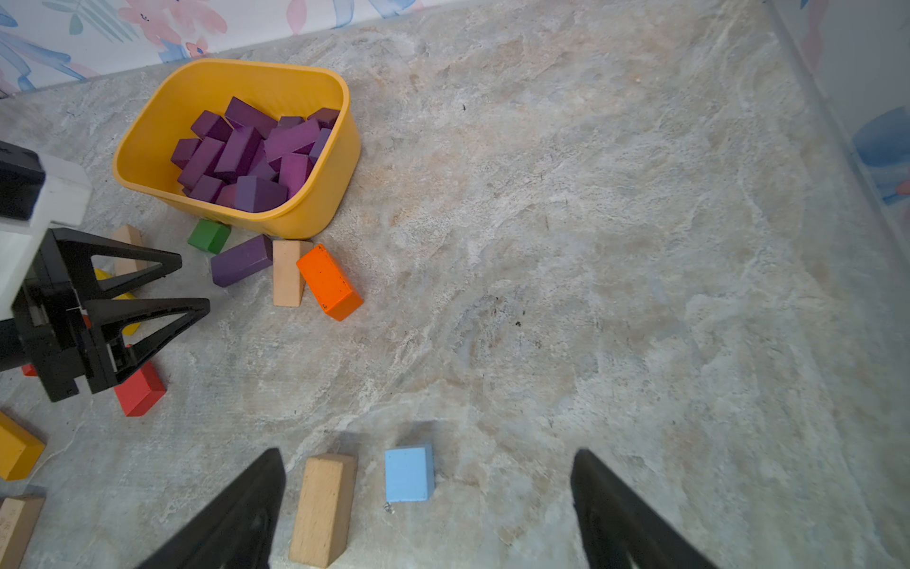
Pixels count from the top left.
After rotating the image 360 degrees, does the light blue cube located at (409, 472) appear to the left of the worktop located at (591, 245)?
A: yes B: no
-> A
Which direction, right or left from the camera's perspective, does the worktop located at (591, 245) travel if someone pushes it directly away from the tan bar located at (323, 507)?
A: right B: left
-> A
